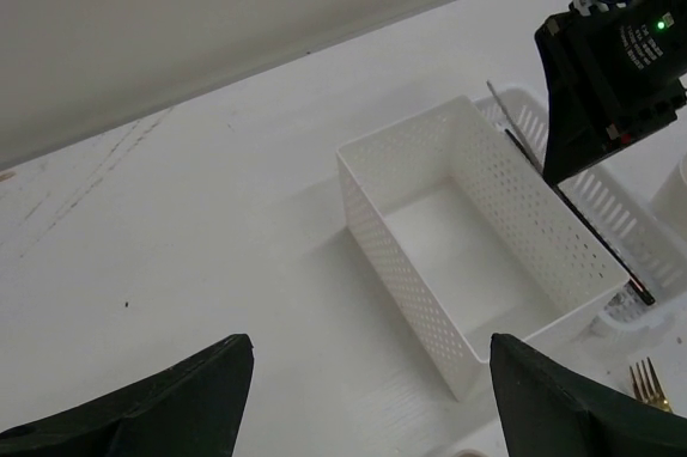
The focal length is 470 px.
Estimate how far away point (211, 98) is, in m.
0.523
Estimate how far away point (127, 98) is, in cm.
52.4
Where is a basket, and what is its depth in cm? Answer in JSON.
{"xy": [475, 248], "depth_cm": 42.5}
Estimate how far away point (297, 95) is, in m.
0.523
